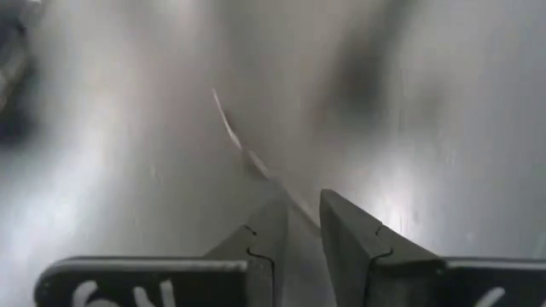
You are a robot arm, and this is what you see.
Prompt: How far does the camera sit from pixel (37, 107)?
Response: 0.21 meters.

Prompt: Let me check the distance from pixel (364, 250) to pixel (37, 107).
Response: 0.26 meters.

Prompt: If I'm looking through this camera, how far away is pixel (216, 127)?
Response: 0.19 meters.

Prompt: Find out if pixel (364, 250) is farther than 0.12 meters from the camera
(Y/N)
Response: N.

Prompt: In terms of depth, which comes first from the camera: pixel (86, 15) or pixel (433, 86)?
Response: Pixel (433, 86).

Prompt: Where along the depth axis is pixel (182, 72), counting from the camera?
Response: 0.21 meters.

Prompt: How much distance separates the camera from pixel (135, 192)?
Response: 0.18 meters.

